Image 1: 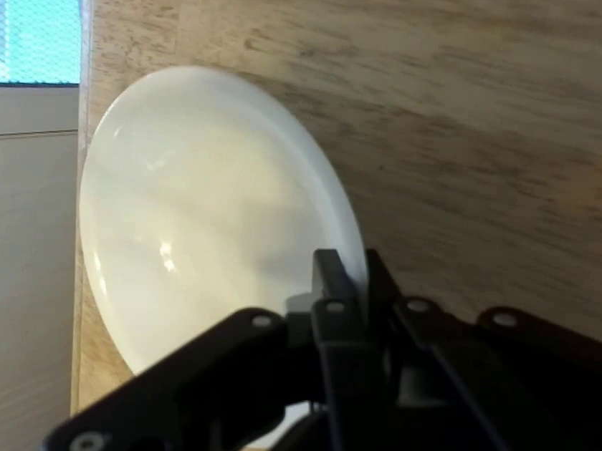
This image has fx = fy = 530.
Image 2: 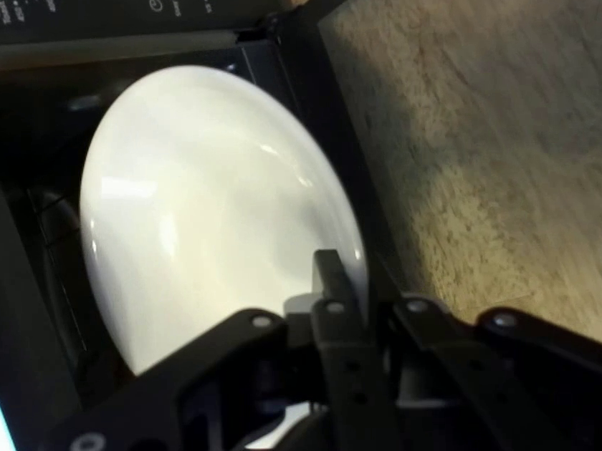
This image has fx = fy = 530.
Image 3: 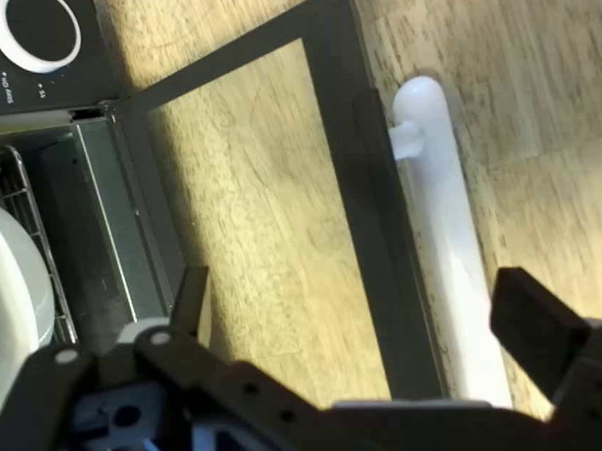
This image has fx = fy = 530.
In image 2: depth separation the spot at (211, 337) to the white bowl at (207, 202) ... 8.5 cm
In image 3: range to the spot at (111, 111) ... 30.4 cm
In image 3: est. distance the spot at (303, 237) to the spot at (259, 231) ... 2.9 cm
